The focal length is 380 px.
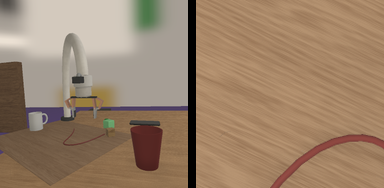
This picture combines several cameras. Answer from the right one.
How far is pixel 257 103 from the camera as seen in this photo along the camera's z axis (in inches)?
9.34

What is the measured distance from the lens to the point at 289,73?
24.0cm

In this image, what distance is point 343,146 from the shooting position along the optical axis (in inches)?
9.56

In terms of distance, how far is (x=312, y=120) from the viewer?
24.1cm

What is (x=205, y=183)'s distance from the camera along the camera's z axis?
9.15 inches

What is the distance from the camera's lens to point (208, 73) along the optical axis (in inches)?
9.22

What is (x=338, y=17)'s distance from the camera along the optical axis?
9.61 inches
